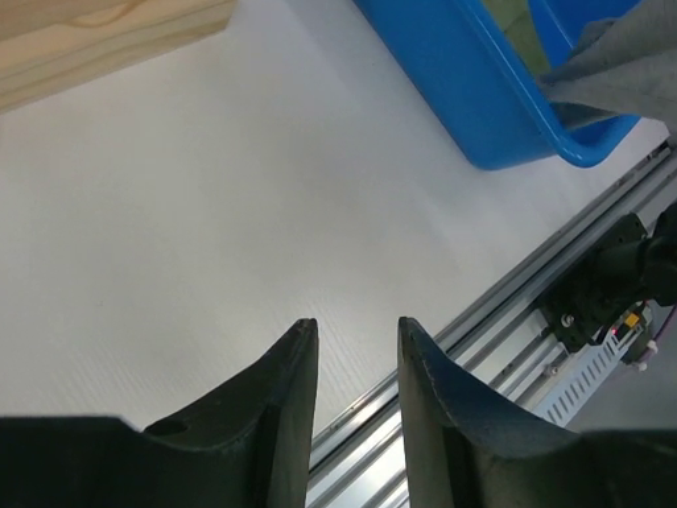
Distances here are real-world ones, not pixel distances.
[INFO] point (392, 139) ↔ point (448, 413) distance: 425mm
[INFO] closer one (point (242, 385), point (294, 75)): Point (242, 385)
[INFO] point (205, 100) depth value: 412mm
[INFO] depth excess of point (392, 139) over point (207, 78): 66mm
